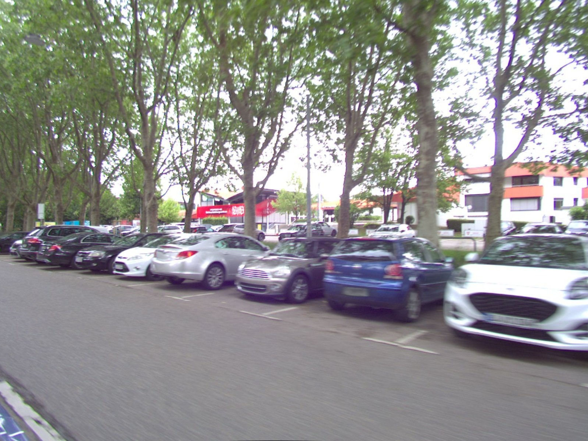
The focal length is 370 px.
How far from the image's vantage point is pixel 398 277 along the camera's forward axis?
20.2 feet

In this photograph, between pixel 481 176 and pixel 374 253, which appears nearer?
pixel 374 253

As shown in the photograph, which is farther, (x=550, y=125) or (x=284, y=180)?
(x=284, y=180)

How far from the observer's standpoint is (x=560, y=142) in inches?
775

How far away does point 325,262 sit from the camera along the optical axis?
22.7 feet

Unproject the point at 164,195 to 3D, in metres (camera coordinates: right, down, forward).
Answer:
(-12.15, -2.26, 33.63)

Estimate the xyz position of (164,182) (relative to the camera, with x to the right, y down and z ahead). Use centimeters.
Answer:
(-1223, -345, 3391)

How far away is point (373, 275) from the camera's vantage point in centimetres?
619

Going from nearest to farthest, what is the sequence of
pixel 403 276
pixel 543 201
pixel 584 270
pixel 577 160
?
1. pixel 584 270
2. pixel 403 276
3. pixel 577 160
4. pixel 543 201

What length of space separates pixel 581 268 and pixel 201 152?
3206 cm

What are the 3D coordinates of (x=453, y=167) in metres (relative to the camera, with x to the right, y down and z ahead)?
(15.75, -5.13, 37.20)

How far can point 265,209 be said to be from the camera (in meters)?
60.4

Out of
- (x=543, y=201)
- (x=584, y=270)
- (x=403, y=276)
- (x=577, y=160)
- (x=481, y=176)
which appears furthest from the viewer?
(x=543, y=201)

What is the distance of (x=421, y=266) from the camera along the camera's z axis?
601 centimetres

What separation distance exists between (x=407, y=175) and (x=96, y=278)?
102 feet

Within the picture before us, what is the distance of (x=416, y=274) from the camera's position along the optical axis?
5.88 m

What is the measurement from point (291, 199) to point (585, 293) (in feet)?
145

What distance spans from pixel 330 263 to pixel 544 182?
45932 mm

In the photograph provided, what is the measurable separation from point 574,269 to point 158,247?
8.37 metres

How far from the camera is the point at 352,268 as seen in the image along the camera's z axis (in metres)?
6.48

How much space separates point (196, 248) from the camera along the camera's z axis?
9.05m

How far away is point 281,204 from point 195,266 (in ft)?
141

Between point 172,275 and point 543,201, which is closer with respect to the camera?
point 172,275
